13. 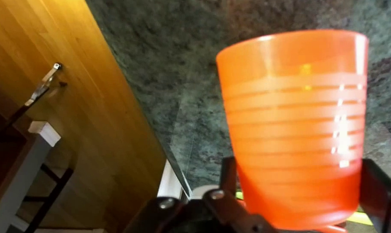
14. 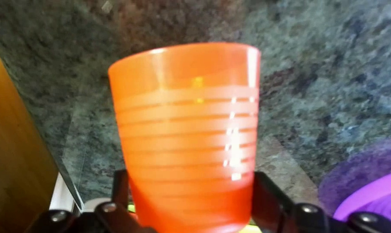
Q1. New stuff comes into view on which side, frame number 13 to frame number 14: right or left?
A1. Right.

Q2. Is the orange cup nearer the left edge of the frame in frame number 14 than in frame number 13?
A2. Yes.

